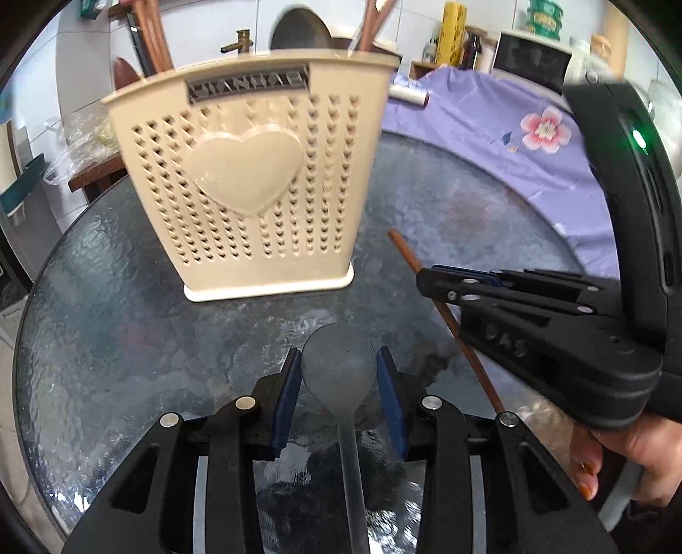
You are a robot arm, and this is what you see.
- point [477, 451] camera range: 6 centimetres
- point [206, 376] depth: 14 centimetres
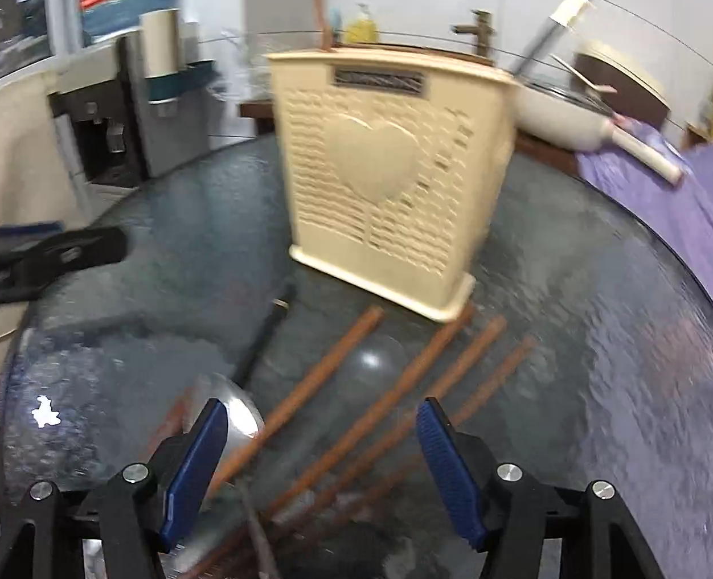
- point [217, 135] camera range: 91 centimetres
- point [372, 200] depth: 20 centimetres
